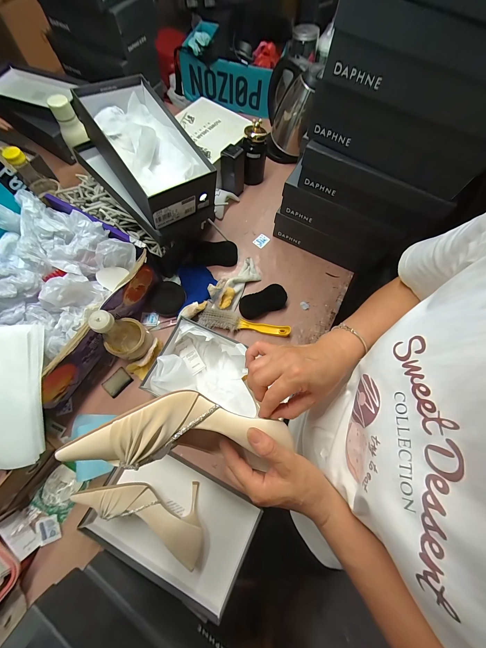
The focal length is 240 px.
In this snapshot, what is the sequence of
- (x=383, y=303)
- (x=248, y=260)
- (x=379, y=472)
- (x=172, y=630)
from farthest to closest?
(x=248, y=260), (x=172, y=630), (x=383, y=303), (x=379, y=472)

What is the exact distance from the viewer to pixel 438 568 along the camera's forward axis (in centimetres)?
16.7

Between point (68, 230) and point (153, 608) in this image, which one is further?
point (68, 230)

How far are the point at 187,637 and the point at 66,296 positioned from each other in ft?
2.074

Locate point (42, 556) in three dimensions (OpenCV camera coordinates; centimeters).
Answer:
(-38.5, 44.6, 46.7)

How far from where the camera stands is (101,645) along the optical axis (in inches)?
12.50

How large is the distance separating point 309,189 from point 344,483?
0.563 meters

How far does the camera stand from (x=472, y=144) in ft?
1.164

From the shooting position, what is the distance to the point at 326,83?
37.6cm

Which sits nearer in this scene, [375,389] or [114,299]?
[375,389]

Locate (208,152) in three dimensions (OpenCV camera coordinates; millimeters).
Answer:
(-98, -488, 691)

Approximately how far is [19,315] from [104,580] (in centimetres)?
48.5

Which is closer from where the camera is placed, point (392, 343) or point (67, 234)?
point (392, 343)

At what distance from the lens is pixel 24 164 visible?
580mm

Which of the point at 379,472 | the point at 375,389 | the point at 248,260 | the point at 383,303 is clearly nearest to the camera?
the point at 379,472

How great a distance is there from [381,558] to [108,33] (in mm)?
1198

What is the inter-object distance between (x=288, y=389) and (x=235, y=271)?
0.493m

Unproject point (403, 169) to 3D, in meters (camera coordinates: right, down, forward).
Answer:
(0.274, -0.264, 0.416)

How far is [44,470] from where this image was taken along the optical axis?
0.490 meters

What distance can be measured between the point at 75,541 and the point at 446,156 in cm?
95.6

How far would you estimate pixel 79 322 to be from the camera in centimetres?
50.9

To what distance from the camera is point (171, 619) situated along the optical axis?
401mm

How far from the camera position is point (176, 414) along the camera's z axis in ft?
0.813
